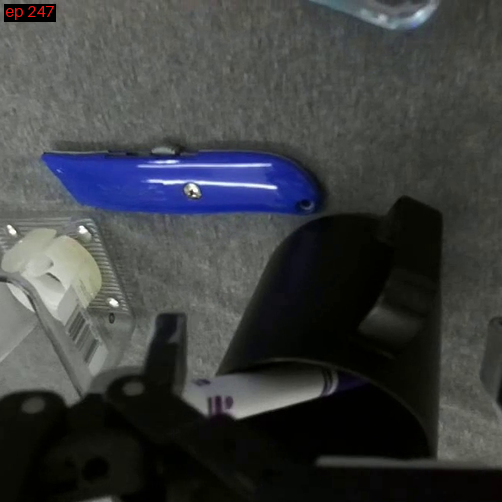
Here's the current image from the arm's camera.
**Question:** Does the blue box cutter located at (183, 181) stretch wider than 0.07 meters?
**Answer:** No.

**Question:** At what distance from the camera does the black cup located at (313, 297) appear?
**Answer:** 0.206 meters.

